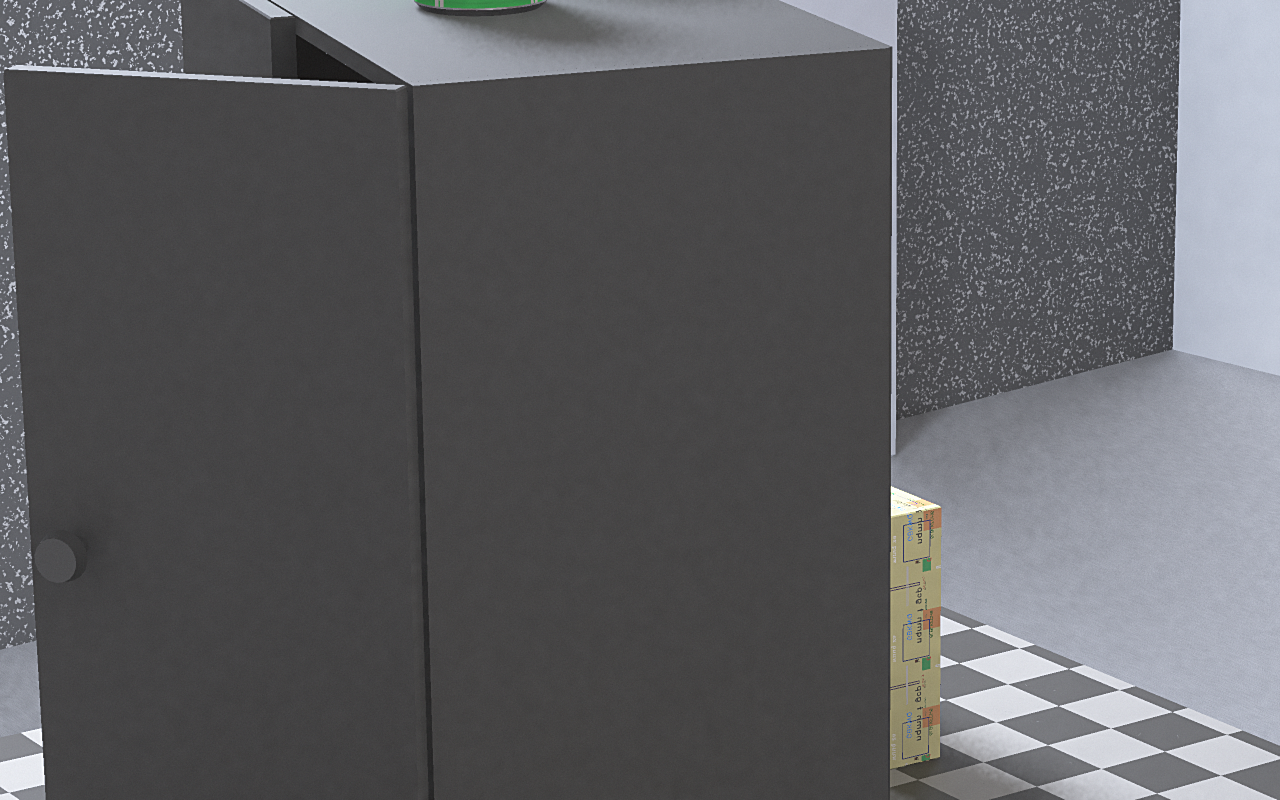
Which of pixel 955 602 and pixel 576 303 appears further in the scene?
pixel 955 602

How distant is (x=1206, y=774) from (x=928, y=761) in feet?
0.56

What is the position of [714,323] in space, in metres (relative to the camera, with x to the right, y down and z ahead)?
(0.038, -0.039, 1.999)

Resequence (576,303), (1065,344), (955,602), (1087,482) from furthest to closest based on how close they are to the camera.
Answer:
1. (1065,344)
2. (1087,482)
3. (955,602)
4. (576,303)

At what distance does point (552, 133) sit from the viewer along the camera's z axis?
1943 mm

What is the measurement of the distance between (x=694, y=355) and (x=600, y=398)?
54 mm

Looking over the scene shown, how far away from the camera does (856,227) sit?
201.3 centimetres

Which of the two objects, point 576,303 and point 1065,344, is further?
point 1065,344

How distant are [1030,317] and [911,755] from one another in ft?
10.76

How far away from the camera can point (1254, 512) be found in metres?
5.05

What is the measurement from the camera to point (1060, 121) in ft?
18.38

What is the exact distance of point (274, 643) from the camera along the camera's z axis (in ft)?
6.59

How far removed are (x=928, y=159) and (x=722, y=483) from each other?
3.46 meters

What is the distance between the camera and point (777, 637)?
205.6 centimetres

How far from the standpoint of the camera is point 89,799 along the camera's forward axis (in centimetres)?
207.0

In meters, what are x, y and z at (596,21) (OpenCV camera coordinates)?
(-0.023, -0.203, 2.086)

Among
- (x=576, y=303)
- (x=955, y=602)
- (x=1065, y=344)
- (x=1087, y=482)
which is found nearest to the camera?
(x=576, y=303)

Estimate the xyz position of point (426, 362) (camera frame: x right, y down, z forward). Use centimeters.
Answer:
(-10.7, -1.9, 195.1)

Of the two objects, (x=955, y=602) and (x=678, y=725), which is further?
(x=955, y=602)

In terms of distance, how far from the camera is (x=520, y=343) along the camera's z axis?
1.97 metres

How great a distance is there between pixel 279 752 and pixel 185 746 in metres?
0.05

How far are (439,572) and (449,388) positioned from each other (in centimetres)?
9.7

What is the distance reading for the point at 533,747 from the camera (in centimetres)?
202.4
